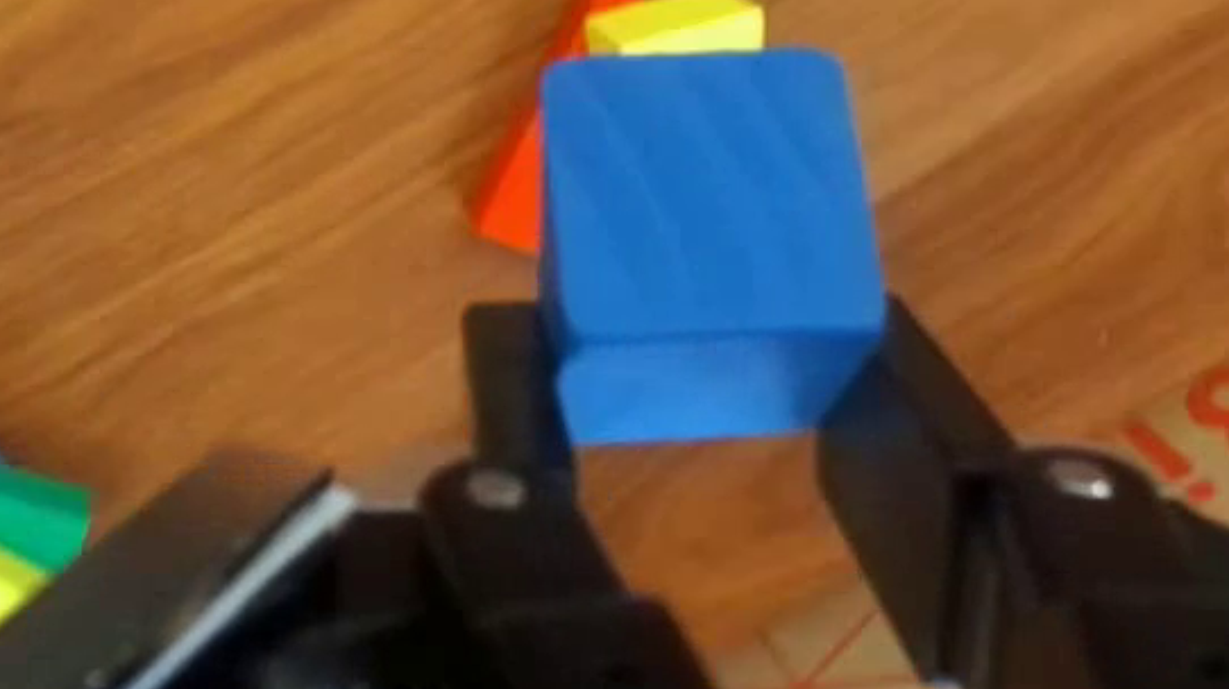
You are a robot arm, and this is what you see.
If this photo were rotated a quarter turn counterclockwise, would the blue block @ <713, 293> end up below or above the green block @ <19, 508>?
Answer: above
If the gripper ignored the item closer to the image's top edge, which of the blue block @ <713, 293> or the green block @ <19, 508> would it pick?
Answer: the green block
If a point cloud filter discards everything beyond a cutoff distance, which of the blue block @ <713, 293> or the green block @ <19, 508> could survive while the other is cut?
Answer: the blue block
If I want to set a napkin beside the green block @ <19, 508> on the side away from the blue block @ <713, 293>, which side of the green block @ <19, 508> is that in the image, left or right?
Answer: left
